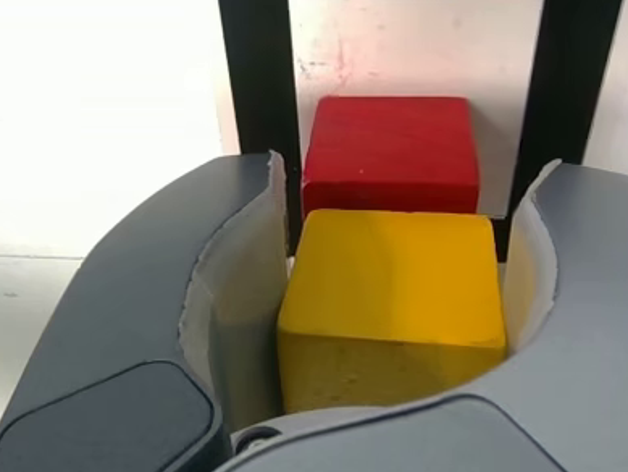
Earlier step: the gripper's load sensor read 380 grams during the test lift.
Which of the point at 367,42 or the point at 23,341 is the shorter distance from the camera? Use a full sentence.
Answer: Checking the point at 367,42 against the point at 23,341, the one with less depth is the point at 367,42.
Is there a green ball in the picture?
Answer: No, there is no green ball in view.
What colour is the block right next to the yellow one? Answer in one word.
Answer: Red
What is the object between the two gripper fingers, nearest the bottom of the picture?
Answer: A yellow block
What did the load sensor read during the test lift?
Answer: 380 grams
